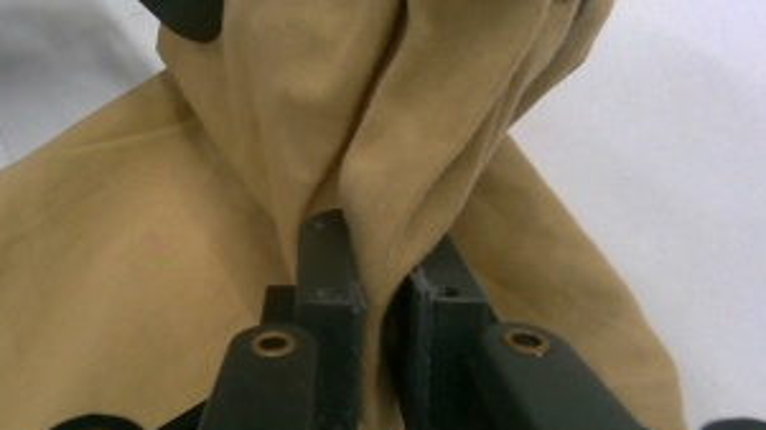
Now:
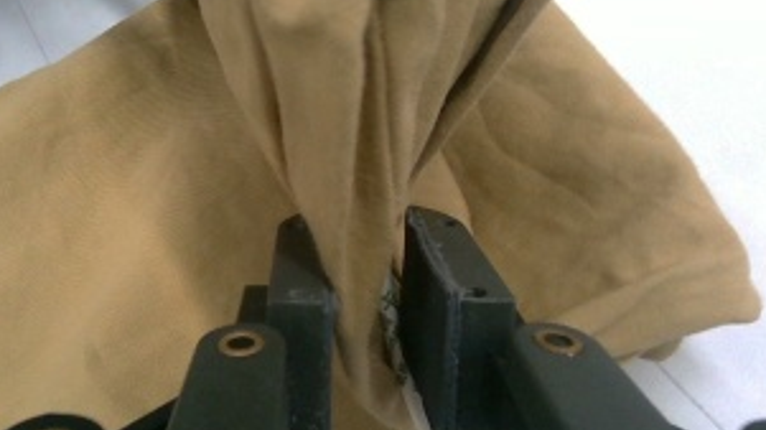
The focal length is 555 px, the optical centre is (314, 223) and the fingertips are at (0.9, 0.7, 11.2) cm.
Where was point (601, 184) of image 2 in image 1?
[552, 297]
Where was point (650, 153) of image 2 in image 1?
[595, 273]
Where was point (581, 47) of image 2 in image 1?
[528, 169]
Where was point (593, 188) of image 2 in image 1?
[544, 300]
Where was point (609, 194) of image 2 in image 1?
[560, 307]
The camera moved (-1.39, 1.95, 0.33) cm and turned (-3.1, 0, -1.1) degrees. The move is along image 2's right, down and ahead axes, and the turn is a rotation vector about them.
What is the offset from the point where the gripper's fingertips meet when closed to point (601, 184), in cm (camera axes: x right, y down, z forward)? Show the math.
In image 1: (552, 297)
Lens distortion: small
Without the rotation = (552, 297) rotated by (3.1, 0, 1.1) degrees = (549, 271)
Parallax in y = 271 - 184 = 87 px
Pixels from centre = 271 - 223 = 48 px
Depth = (focal length * move down - pixels from centre * move ahead) / parallax = (555 * 1.95 - 48 * 0.33) / 87 = (1082.25 - 15.84) / 87 = 1066.41 / 87 = 12.3 cm
Right of the camera = (x - centre x) * depth / focal length = (601 - 314) * 12.3 / 555 = 6.4 cm
Down from the camera = (y - centre y) * depth / focal length = (184 - 223) * 12.3 / 555 = -0.9 cm
From the fingertips = (right, down, depth) - fingertips = (6.4, -0.9, 12.3) - (0.9, 0.7, 11.2) = (5.5, -1.6, 1.1) cm
If I closed now, would that point be between the fingertips? no
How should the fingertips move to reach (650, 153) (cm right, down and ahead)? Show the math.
In image 1: (595, 273)
Lens distortion: small
Without the rotation = (595, 273) rotated by (3.1, 0, 1.1) degrees = (593, 248)
Parallax in y = 248 - 153 = 95 px
Pixels from centre = 248 - 223 = 25 px
Depth = (focal length * move down - pixels from centre * move ahead) / parallax = (555 * 1.95 - 25 * 0.33) / 95 = (1082.25 - 8.25) / 95 = 1074 / 95 = 11.3 cm
Right of the camera = (x - centre x) * depth / focal length = (650 - 314) * 11.3 / 555 = 6.8 cm
Down from the camera = (y - centre y) * depth / focal length = (153 - 223) * 11.3 / 555 = -1.4 cm
From the fingertips = (right, down, depth) - fingertips = (6.8, -1.4, 11.3) - (0.9, 0.7, 11.2) = (5.9, -2.1, 0.1) cm
If I closed now, would that point be between the fingertips? no
